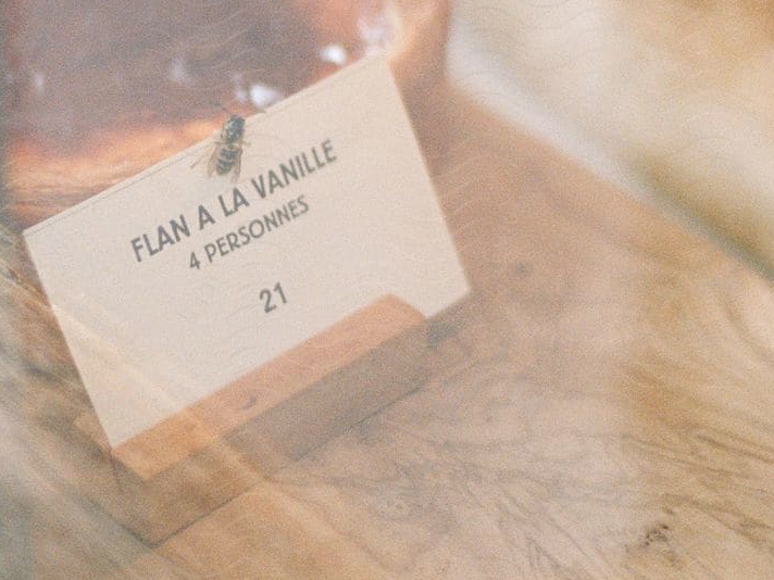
At what distance from the camera does the wooden card holder block appear? Round it.

about 58 centimeters

Estimate how far from the lens pixel x=342, y=436 is. Round it.

about 59 centimeters

Tell me which of pixel x=544, y=186 and pixel x=90, y=480 sits nearer to the lens.

pixel x=90, y=480

What's the range from the camera to pixel x=381, y=556? Round it.

about 57 centimeters

What is the distance between the camera and the white price card at x=248, y=251? Round it.

about 59 centimeters

